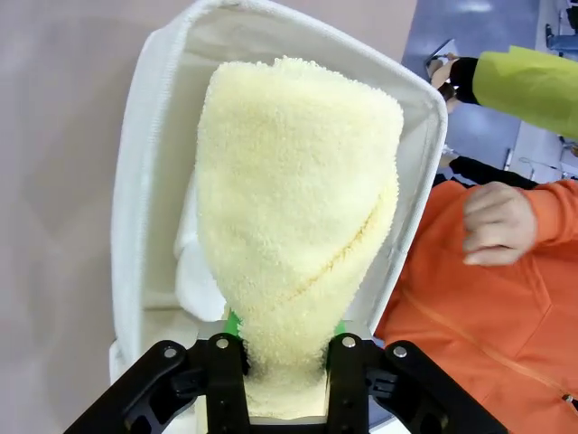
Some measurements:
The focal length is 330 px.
1. Which is nearest the camera out of the pale yellow towel at pixel (x=298, y=227) and the white towel at pixel (x=194, y=262)?
The closer one is the pale yellow towel.
2. which is nearer, point (x=414, y=155) or point (x=372, y=101)
Looks like point (x=372, y=101).
3. Judge whether point (x=398, y=14) lies more than 15 centimeters away from the camera. Return a boolean.
True
4. Find the distance between point (x=393, y=319) and the camera.
About 55.9 centimeters.
5. Less than 12 centimeters from the camera: is that where point (x=184, y=241) is? Return a boolean.
False
6. What is the direct line distance between the white towel at pixel (x=194, y=262) and the pale yellow towel at pixel (x=298, y=227)?
approx 21.8 centimeters
7. Depth difference? point (x=456, y=362) vs. point (x=240, y=96).
Around 34.5 centimeters, I think.
